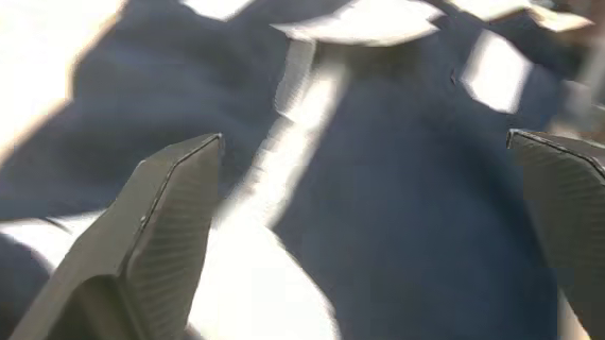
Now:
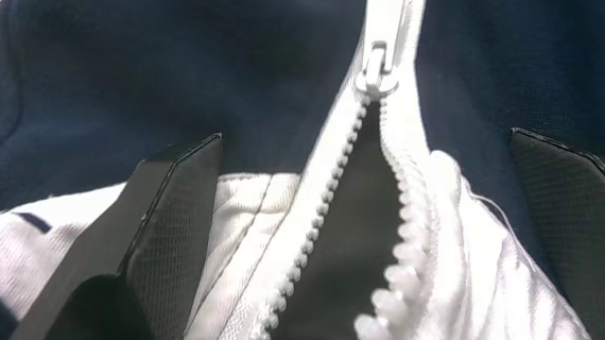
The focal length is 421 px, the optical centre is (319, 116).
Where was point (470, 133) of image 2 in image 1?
[305, 210]
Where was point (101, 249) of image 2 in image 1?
on the gripper
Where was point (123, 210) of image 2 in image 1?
on the gripper
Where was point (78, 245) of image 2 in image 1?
on the gripper
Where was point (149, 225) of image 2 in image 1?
on the gripper
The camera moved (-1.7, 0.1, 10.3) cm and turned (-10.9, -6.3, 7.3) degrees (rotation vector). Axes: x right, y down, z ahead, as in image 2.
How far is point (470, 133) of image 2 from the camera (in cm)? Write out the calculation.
Match in image 1: (305, 210)
Lens distortion: small
Without the rotation = (305, 210) rotated by (10.9, 6.3, -7.3) degrees = (358, 127)
Shift in x = 358 - 470 = -112 px
Pixels from centre = 358 - 319 = 39 px
Depth = (focal length × move right - pixels from centre × move ahead) / shift = (421 × (-1.7) - 39 × 10.3) / (-112) = (-715.7 - 401.7) / (-112) = -1117.4 / (-112) = 10.0 cm
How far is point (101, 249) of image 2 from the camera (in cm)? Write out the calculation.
Match in image 1: it moves with the camera, so can't triangulate
Depth ≈ 6.0 cm
